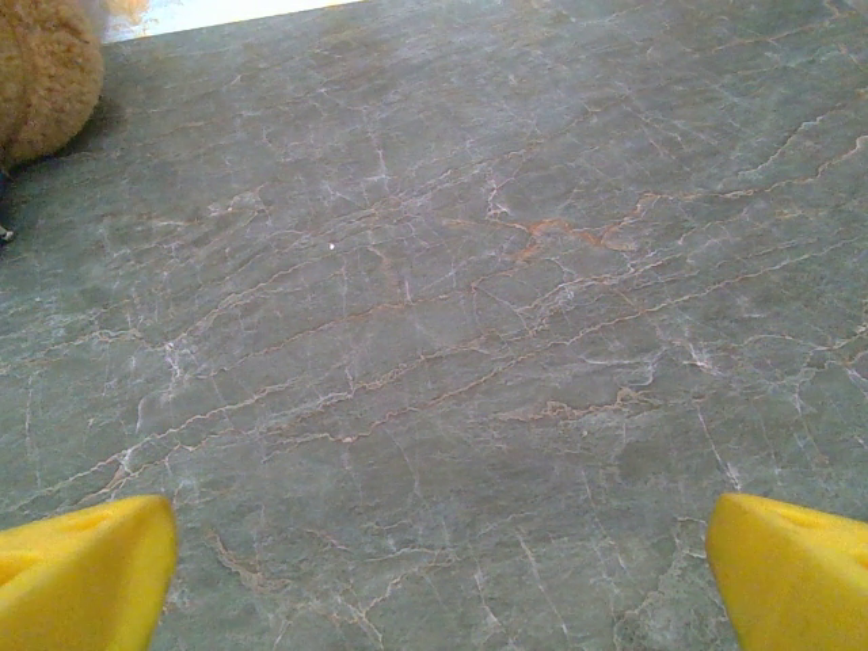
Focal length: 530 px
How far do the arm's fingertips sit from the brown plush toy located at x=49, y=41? I'd put it at 12.2 inches.
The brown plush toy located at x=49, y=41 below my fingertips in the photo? No.
